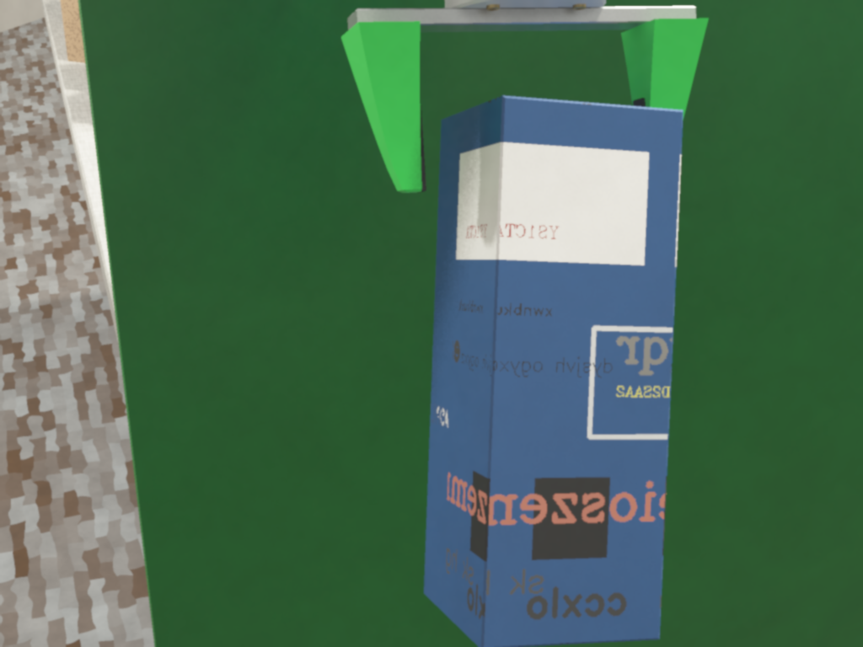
In this image, the depth of the box at (552,370) is roughly 42.7 cm.
Measured from the camera, the spot at pixel (541,569) is 42.9 cm away.
The distance from the spot at pixel (309,50) to the box at (552,370) is 25.8 cm.
